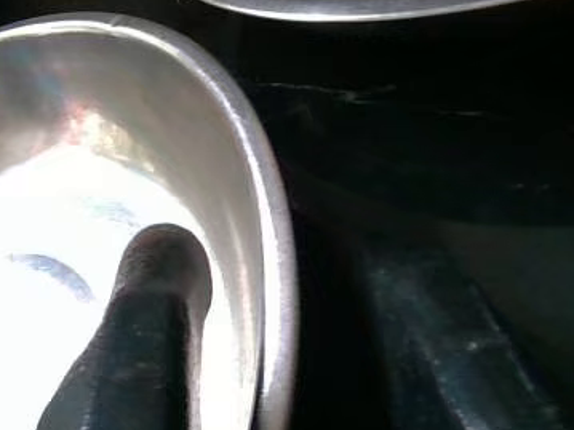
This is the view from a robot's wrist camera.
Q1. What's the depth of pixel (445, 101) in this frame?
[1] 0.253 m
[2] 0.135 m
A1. [2] 0.135 m

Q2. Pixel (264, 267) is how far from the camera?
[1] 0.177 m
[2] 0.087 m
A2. [2] 0.087 m

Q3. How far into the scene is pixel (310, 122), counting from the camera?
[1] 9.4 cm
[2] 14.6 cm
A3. [2] 14.6 cm

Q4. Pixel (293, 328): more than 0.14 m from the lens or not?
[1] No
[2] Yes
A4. [1] No

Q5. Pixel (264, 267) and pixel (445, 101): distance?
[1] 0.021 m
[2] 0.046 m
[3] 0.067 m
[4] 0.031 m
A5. [3] 0.067 m

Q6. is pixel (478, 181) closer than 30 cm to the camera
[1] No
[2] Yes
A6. [2] Yes

